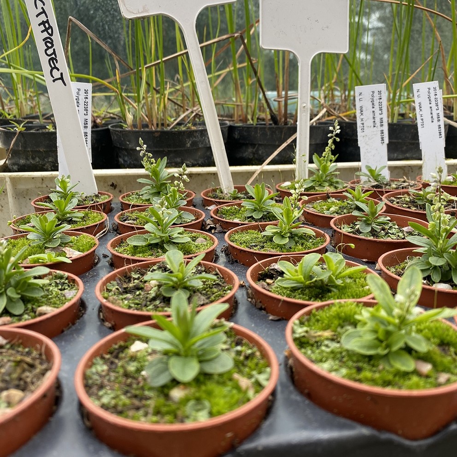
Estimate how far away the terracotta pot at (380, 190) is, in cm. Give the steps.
Opposite edges: (349, 187), (421, 185)
True span ≈ 7.1 cm
Apparent span = √((421 − 349)² + (187 − 185)²) = 72 px
Focal length ≈ 470 px
Depth = focal length × true span / apparent span = 470 × 7.1 / 72 = 46.3 cm
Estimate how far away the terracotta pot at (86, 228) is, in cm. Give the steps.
Opposite edges: (7, 222), (108, 225)
True span ≈ 7.9 cm
Apparent span = √((108 − 7)² + (225 − 222)²) = 101 px
Depth = focal length × true span / apparent span = 470 × 7.9 / 101 = 36.8 cm
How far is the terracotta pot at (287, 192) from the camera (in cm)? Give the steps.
Opposite edges: (276, 191), (345, 186)
True span ≈ 6.6 cm
Apparent span = √((345 − 276)² + (191 − 186)²) = 69 px
Depth = focal length × true span / apparent span = 470 × 6.6 / 69 = 45.0 cm
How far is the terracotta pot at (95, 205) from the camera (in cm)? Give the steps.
Opposite edges: (31, 202), (112, 204)
True span ≈ 7.2 cm
Apparent span = √((112 − 31)² + (204 − 202)²) = 81 px
Depth = focal length × true span / apparent span = 470 × 7.2 / 81 = 41.8 cm
